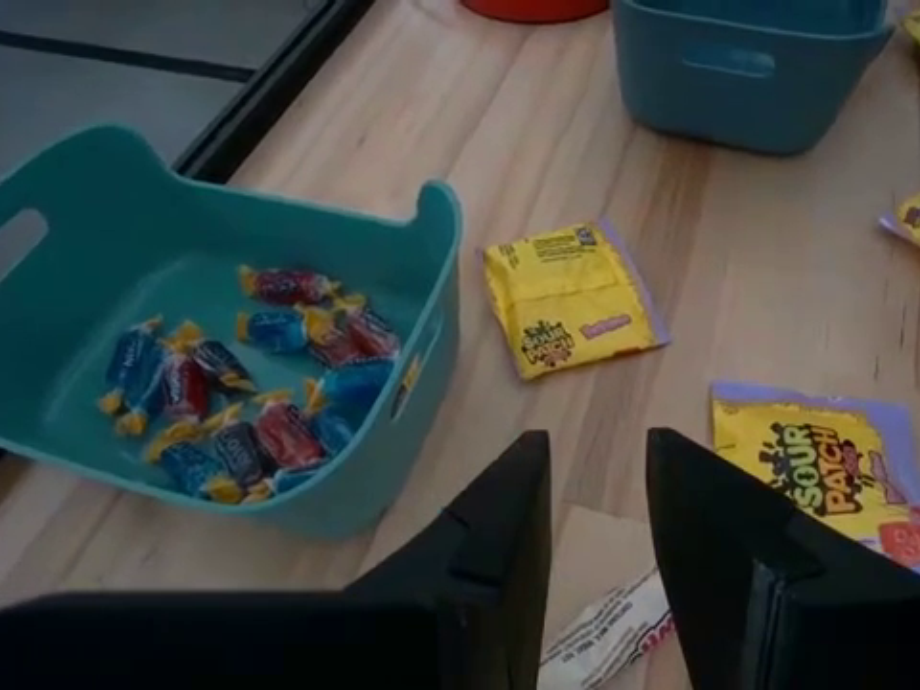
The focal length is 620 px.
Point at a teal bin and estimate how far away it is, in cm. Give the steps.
Location: (152, 236)
Opposite edges: (154, 494), (207, 184)
Size in pixels = sqrt((207 - 154)**2 + (494 - 184)**2) = 314 px
Actual size ~ 14.3 cm
Distance = focal length * actual size / size in pixels = 620 * 14.3 / 314 = 28.2 cm
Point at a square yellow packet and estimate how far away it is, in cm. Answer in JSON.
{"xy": [825, 449], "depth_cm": 24.0}
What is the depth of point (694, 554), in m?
0.081
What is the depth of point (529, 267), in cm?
30.0
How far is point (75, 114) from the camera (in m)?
1.823
